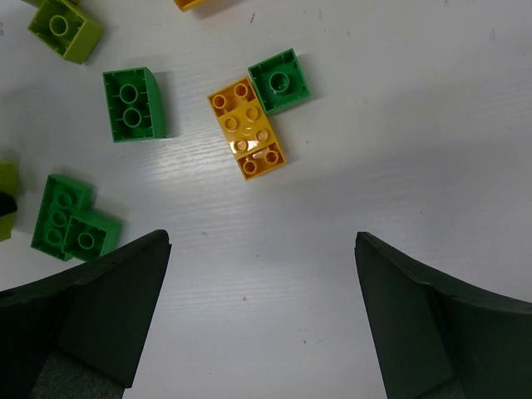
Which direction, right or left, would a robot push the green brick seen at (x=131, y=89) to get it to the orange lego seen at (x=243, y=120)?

Right.

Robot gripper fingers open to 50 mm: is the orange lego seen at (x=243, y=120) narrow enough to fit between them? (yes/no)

Yes.

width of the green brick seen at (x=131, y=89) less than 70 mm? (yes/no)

Yes.

